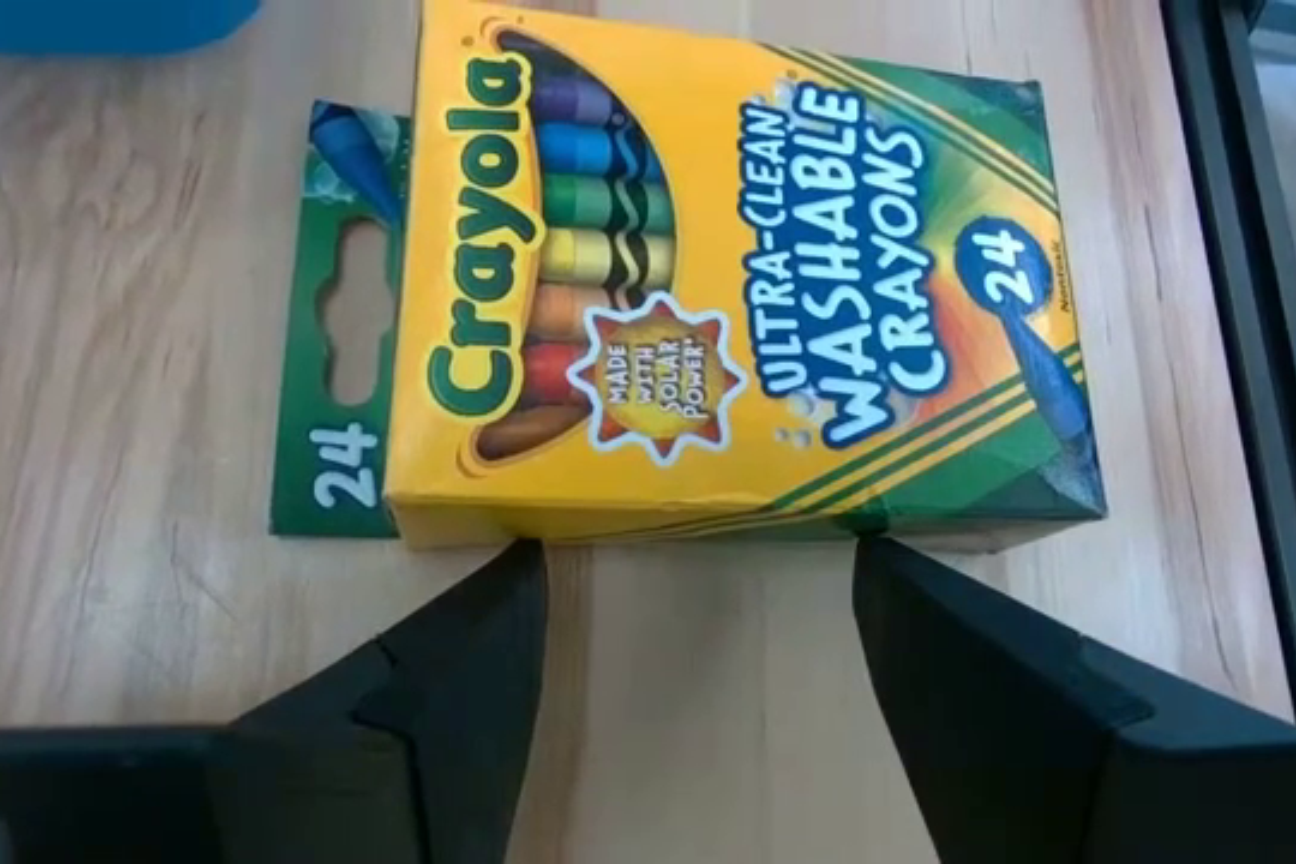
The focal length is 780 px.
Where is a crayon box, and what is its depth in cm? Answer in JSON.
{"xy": [735, 315], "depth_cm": 10.3}
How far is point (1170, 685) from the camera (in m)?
0.064
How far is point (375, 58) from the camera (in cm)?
13.4
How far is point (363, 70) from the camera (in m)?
0.133
